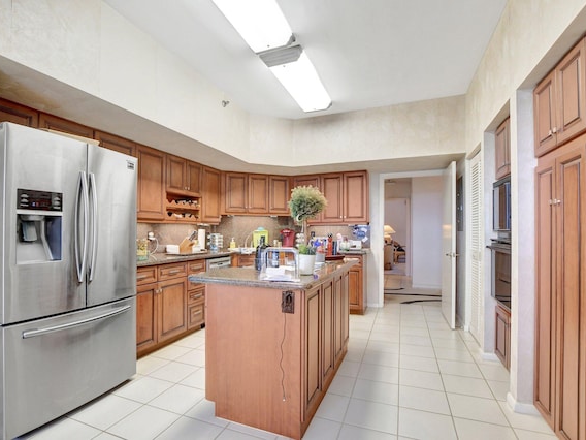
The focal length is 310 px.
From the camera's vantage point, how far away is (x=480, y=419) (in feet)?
6.77

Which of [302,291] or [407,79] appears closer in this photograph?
[302,291]

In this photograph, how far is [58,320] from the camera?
195 cm

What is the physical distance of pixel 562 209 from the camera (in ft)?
5.82

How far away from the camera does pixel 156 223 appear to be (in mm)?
3878

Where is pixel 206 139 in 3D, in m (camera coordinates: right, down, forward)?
(-0.98, -0.91, 3.44)

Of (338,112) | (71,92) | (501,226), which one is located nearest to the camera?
(71,92)

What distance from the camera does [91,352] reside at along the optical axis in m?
2.15

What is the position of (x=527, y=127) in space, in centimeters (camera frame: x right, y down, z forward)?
(162, -64, 217)

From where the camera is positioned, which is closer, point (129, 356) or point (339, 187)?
point (129, 356)

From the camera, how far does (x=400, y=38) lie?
274 cm

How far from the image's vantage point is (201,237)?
14.6 ft

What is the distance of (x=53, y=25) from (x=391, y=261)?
9.57 metres

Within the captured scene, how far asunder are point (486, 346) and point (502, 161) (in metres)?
1.77

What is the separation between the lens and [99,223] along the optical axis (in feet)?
7.27

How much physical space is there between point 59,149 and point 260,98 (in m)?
2.51

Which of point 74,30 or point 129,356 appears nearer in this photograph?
point 74,30

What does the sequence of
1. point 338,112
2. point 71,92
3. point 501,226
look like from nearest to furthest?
point 71,92 → point 501,226 → point 338,112

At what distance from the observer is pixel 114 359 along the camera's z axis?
232cm

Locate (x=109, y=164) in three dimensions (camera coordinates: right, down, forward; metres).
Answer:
(-1.42, -0.43, 2.31)

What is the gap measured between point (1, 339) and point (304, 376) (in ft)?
5.81

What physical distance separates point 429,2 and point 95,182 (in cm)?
280

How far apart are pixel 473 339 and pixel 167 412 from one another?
3292 millimetres
